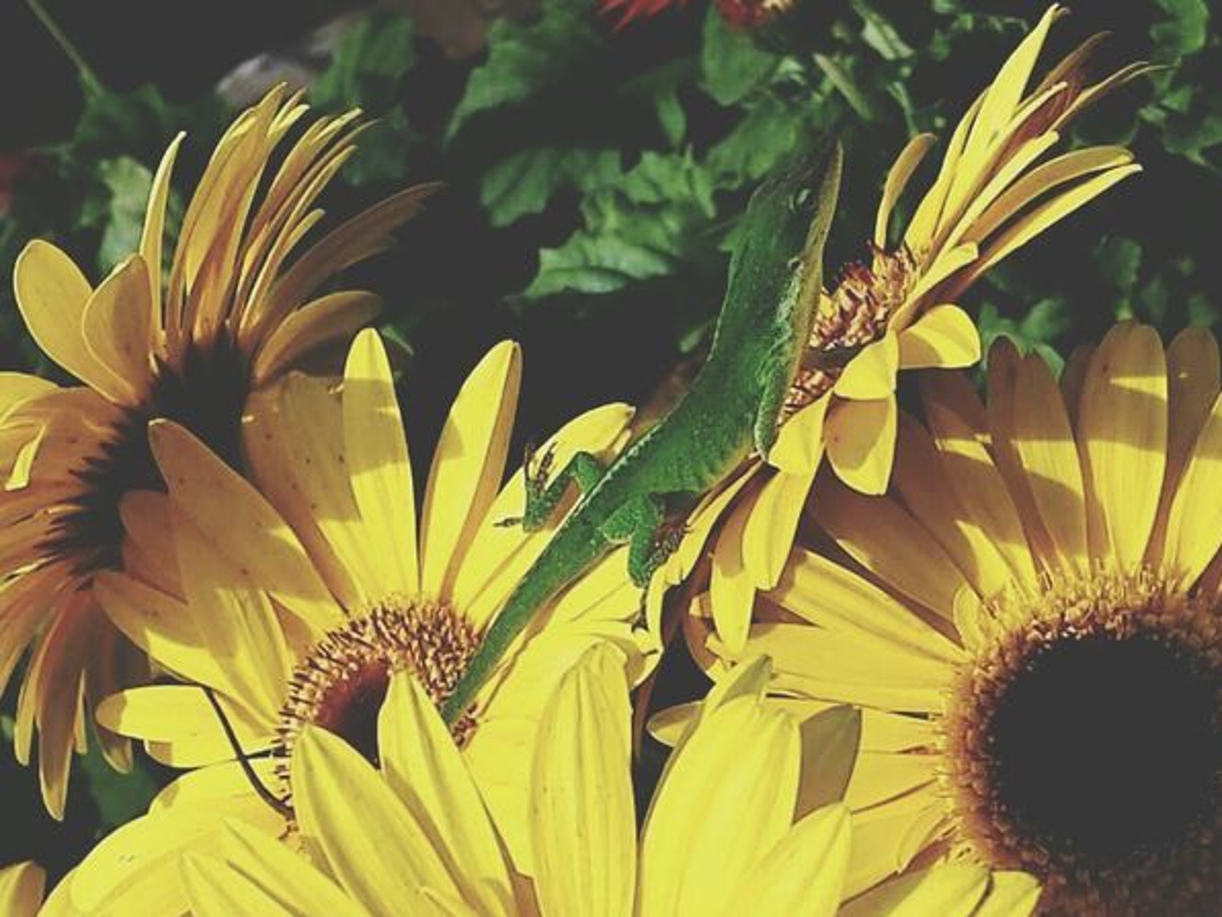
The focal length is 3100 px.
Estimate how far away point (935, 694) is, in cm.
34.9
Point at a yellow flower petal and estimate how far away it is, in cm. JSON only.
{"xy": [587, 825], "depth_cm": 31.1}
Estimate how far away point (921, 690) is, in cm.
34.8
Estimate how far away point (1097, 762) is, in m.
0.348
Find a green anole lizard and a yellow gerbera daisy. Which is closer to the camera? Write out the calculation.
Green anole lizard: pixel (700, 419), depth ≈ 30.6 cm
Yellow gerbera daisy: pixel (329, 610), depth ≈ 38.7 cm
Comparison: 30.6 < 38.7
Closer to the camera: green anole lizard
